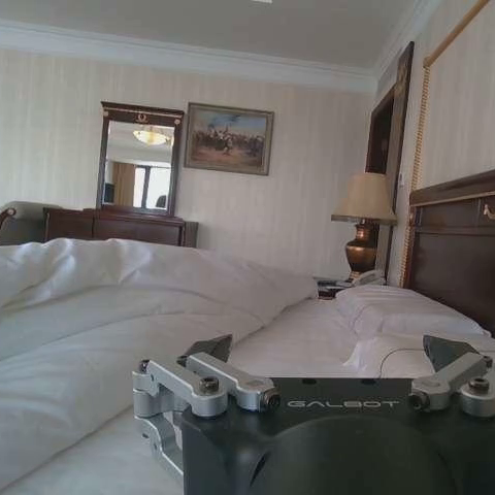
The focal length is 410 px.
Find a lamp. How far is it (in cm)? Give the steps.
Position in the image: (366, 203)
Endpoints: (352, 176), (375, 260)
Span in the image = sqrt((375 - 352)^2 + (260 - 176)^2) = 87 px
Physical span: about 55.3 cm
Depth = focal length * physical span / span in the image = 410 * 55.3 / 87 = 260.6 cm
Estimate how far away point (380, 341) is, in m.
0.97
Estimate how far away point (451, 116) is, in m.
1.88
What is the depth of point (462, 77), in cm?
179.4
